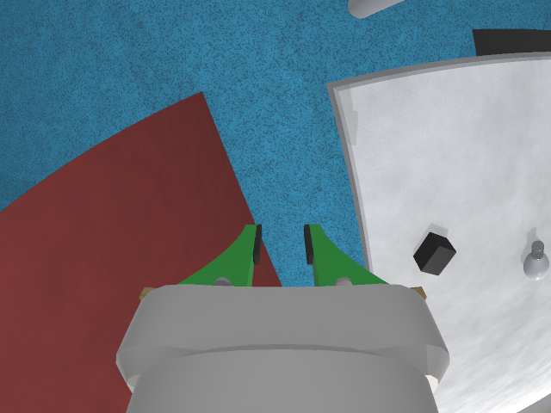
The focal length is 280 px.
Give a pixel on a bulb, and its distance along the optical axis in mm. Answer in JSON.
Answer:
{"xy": [536, 262], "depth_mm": 160}

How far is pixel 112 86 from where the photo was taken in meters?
0.989

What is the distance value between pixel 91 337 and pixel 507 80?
0.500m

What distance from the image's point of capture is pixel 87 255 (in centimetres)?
34.3

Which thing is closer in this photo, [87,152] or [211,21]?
[87,152]

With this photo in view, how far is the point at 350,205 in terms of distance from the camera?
1239 mm

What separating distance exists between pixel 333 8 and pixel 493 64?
97.1 centimetres

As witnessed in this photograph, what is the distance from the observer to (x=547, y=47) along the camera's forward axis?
0.467 m

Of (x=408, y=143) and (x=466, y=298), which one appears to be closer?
(x=408, y=143)

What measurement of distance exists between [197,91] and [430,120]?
1.040m

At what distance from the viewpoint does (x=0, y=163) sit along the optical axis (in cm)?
116.5

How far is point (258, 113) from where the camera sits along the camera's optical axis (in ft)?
3.450

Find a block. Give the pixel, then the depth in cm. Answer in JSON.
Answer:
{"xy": [434, 254], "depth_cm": 15.8}

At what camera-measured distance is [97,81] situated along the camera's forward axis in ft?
3.194

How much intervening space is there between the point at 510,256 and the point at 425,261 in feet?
0.340

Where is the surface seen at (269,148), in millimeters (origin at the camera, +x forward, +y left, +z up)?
(1123, 26, 234)

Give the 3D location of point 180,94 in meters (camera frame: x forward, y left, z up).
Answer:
(1.015, 0.376, 0.444)

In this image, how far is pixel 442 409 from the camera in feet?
1.204

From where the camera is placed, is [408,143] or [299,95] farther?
[299,95]
